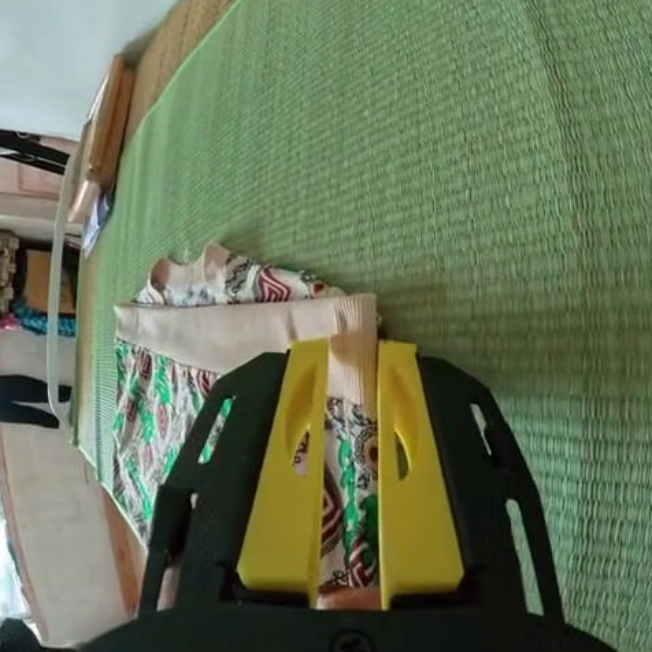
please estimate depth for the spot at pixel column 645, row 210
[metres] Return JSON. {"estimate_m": 0.102}
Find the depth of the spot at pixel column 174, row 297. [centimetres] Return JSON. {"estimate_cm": 41.1}
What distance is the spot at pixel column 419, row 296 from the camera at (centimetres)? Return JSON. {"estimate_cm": 17.4}
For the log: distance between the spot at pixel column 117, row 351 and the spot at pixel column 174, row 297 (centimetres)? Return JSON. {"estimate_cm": 23.3}
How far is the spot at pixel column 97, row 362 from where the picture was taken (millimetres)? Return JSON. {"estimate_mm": 761}
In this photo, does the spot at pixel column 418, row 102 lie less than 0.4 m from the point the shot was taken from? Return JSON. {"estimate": true}
